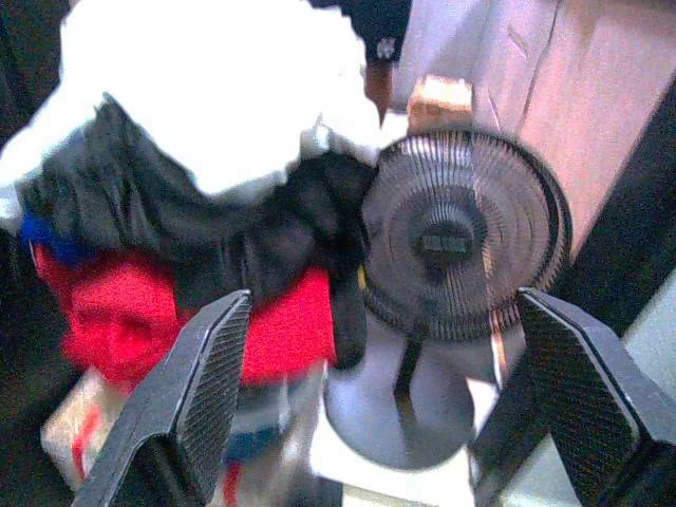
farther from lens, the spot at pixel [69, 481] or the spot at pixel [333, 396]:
spot at pixel [333, 396]
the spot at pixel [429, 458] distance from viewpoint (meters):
0.863
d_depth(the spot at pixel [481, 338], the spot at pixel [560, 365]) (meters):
0.602
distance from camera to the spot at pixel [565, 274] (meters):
0.610
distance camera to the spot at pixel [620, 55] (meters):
0.746
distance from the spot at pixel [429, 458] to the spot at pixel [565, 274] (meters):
0.479
